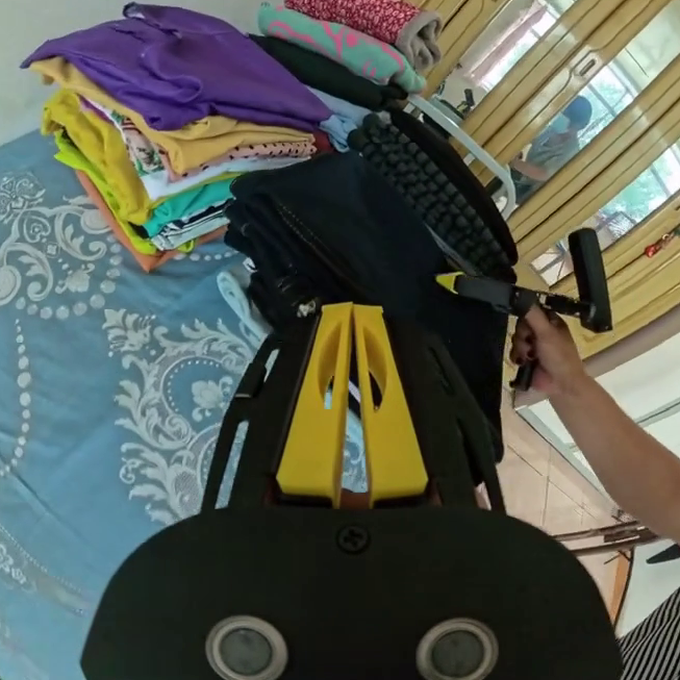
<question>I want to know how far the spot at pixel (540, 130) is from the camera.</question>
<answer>0.818 metres</answer>
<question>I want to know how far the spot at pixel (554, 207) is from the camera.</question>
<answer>0.988 metres</answer>
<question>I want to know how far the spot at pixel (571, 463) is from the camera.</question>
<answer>1.733 metres</answer>
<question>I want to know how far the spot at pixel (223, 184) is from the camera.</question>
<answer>0.373 metres</answer>
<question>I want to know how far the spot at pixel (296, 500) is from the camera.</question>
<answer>0.064 metres</answer>
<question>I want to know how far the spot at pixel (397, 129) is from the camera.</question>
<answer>0.515 metres</answer>
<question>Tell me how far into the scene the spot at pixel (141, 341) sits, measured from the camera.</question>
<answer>0.353 metres</answer>
